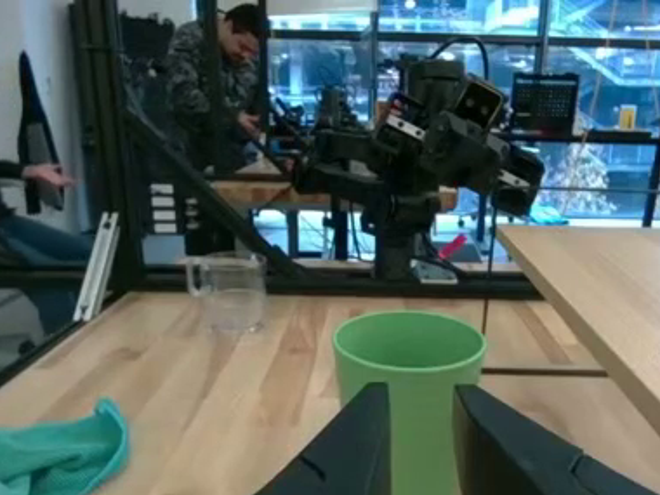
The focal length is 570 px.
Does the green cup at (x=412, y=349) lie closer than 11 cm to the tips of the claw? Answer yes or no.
no
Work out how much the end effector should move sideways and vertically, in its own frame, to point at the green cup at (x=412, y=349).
right by 0.8 cm, then down by 9.1 cm
